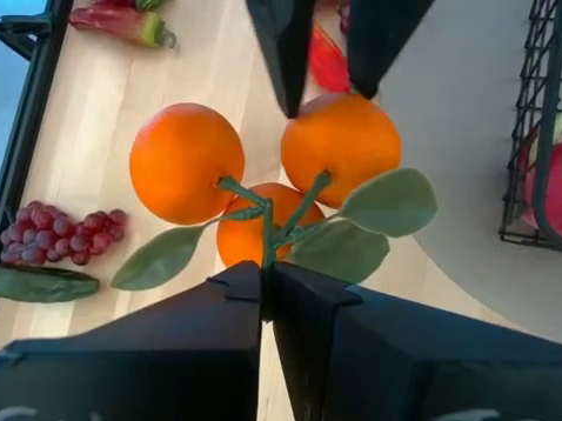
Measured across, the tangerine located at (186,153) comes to 4.6 centimeters.
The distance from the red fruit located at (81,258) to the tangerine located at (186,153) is 28.4 centimeters.
